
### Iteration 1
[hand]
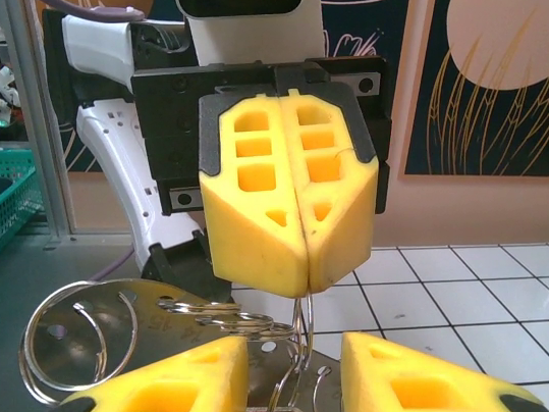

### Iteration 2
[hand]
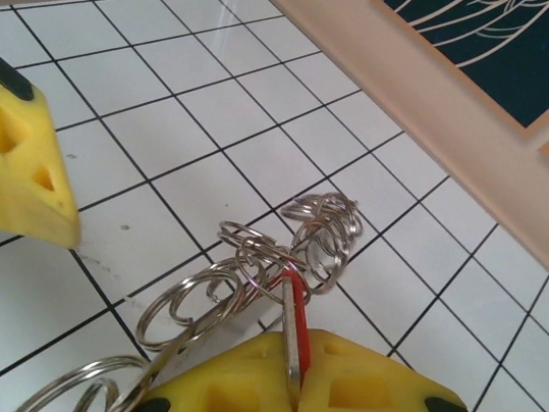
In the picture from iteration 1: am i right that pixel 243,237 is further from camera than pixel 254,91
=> no
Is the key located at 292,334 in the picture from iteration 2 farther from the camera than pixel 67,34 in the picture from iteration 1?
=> no
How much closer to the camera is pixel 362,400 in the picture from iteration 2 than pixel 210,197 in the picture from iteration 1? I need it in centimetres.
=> 3.6
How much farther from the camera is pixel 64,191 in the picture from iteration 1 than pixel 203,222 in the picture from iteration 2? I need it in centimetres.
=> 27.1
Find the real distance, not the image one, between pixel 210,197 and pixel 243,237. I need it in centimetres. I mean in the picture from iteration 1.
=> 1.4
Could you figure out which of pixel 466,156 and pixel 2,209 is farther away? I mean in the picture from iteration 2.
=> pixel 466,156
